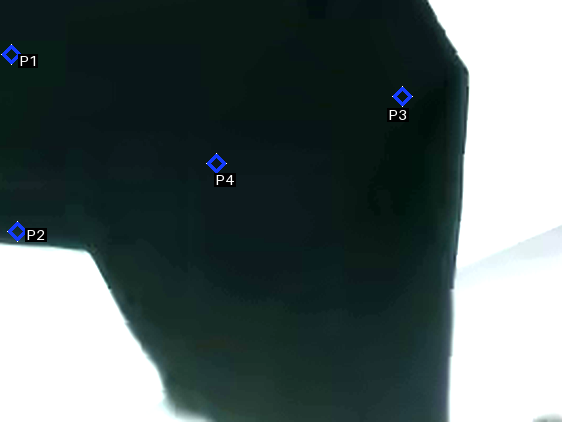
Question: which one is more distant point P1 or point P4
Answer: Point P4.

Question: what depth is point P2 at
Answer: 55.6 centimetres.

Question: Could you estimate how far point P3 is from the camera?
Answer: 52.8 centimetres.

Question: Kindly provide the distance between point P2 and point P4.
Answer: 10.6 centimetres.

